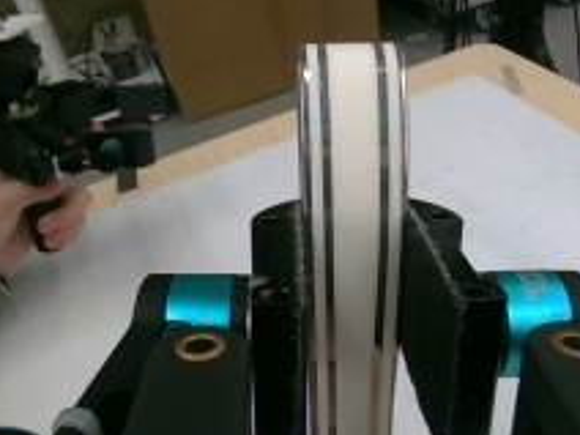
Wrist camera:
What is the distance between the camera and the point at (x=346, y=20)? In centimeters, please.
~194.8 centimeters.
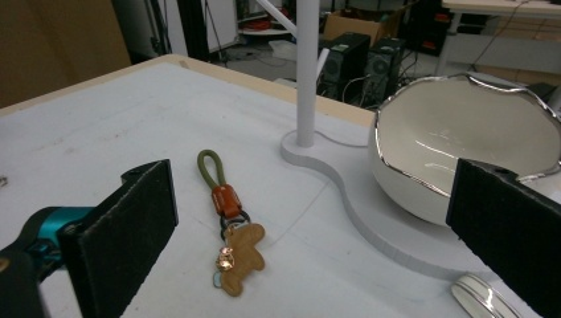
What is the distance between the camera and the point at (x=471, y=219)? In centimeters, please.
~8.4 centimeters.
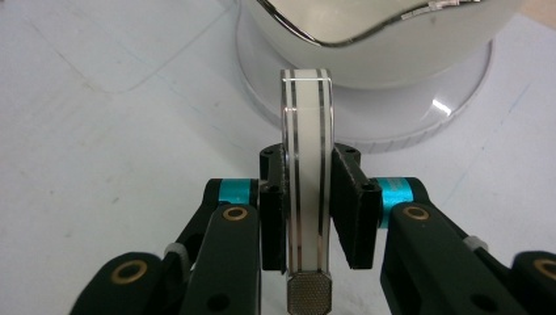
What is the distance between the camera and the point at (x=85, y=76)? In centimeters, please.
~21.1 centimeters.
